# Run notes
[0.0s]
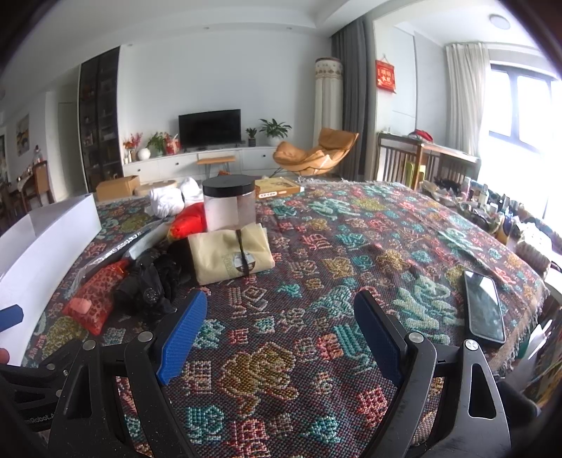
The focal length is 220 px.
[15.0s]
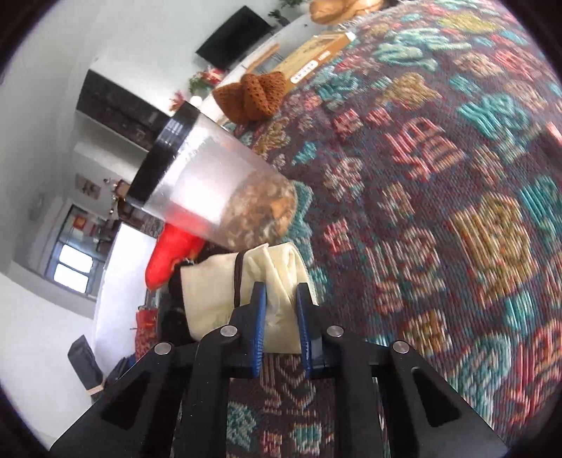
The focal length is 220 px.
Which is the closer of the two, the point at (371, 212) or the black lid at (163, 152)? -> the black lid at (163, 152)
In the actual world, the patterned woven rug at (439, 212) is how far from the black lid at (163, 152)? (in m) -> approx. 0.15 meters
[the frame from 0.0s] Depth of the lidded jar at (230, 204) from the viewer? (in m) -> approx. 0.31 meters
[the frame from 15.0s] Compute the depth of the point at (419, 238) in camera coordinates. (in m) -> approx. 0.10 meters
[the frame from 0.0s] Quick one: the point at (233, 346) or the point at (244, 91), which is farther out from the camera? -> the point at (244, 91)
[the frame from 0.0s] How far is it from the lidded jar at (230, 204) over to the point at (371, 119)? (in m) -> approx. 2.69 meters
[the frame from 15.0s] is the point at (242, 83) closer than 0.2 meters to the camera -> no
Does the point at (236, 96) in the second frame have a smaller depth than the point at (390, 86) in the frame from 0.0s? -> yes
